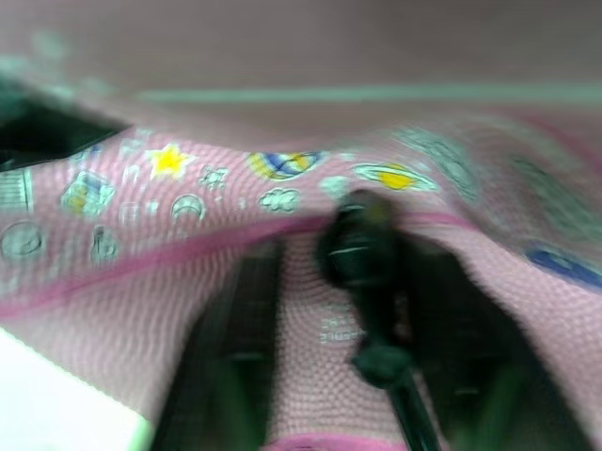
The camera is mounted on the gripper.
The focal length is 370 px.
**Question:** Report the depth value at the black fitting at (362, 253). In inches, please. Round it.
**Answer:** Approximately 4 inches.

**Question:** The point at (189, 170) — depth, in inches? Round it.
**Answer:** Estimated at 4 inches.

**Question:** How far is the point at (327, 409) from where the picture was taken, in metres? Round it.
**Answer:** Maybe 0.09 metres.

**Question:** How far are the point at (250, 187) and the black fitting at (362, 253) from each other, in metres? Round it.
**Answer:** Somewhere around 0.04 metres.

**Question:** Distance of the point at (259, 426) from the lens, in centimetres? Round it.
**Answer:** 6 centimetres or so.

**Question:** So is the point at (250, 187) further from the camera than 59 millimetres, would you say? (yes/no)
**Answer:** Yes

